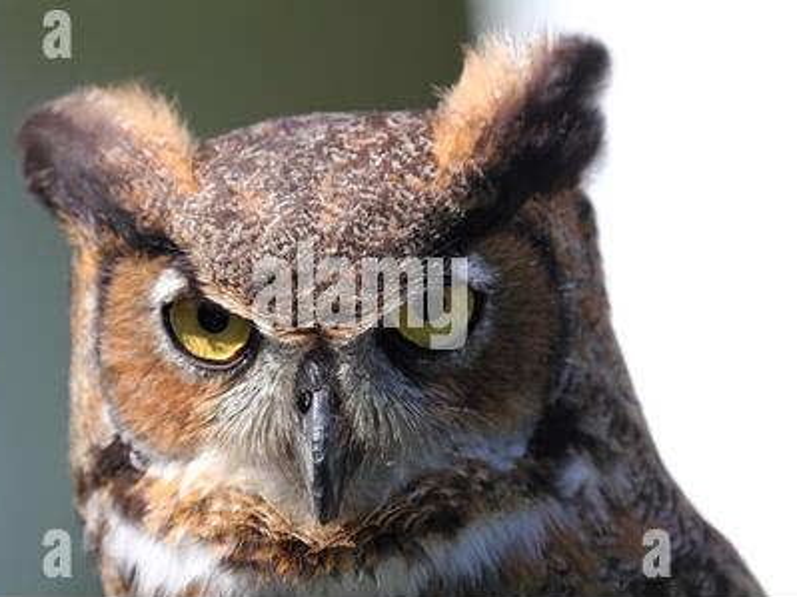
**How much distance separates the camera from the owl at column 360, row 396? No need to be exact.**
~46 centimeters.

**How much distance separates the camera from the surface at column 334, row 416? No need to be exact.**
~46 centimeters.

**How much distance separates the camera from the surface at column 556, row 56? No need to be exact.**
~50 centimeters.

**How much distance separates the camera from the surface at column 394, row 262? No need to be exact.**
~45 centimeters.

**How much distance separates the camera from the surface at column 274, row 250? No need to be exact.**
~45 centimeters.

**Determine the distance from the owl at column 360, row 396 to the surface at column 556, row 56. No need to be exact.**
~11 centimeters.

